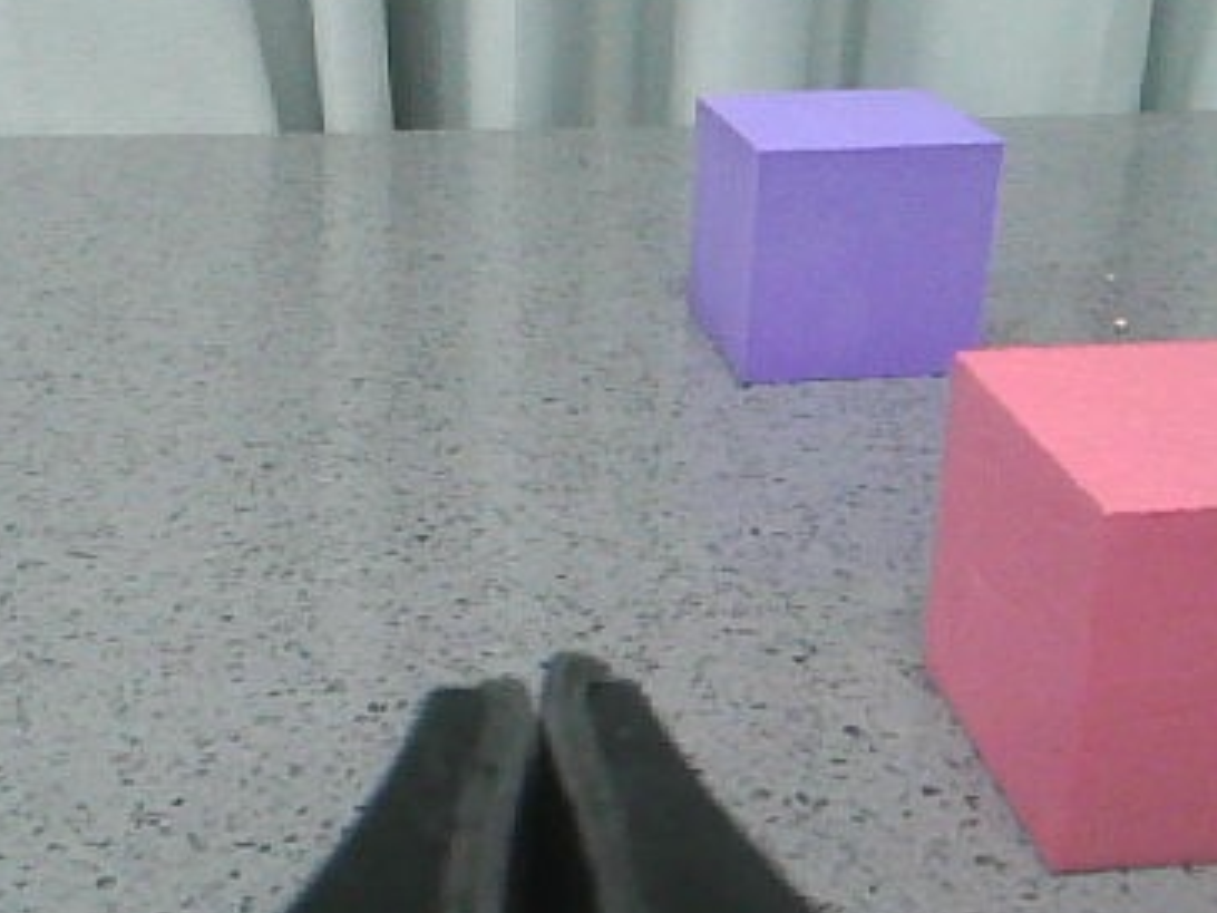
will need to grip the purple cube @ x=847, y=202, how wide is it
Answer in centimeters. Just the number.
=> 7.8
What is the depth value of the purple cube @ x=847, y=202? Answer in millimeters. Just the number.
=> 390
